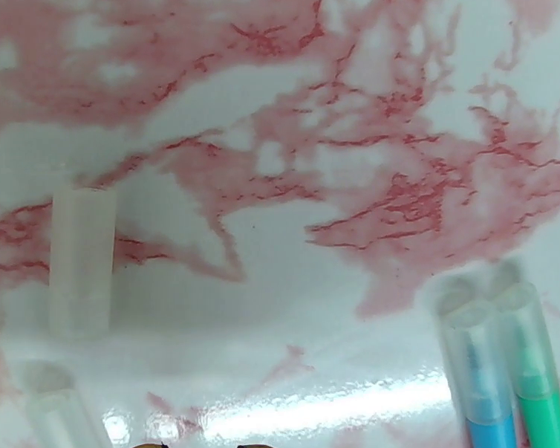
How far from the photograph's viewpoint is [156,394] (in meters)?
0.128

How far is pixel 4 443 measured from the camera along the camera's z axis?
124mm

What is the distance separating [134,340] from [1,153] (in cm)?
5.9

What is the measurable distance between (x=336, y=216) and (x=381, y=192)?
1.3 centimetres

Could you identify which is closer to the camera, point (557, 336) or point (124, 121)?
point (124, 121)

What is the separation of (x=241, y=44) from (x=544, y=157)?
94mm

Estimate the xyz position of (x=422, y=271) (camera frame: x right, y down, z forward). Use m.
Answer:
(0.039, 0.013, 0.133)

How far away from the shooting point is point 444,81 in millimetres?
125

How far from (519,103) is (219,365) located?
11.2 cm

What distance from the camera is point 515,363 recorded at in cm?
13.4

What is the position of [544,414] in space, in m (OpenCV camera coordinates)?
(0.089, 0.061, 0.137)

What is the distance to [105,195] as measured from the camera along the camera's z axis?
0.382 feet

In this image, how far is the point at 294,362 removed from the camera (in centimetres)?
13.2

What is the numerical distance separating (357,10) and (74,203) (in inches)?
3.39

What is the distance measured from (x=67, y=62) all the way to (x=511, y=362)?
14.7 cm

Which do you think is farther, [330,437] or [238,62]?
[330,437]

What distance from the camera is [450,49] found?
12.4 cm

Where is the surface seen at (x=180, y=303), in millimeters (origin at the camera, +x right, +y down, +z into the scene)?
(-25, 20, 124)

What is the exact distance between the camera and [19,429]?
124 mm

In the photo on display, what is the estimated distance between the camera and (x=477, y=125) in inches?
5.07
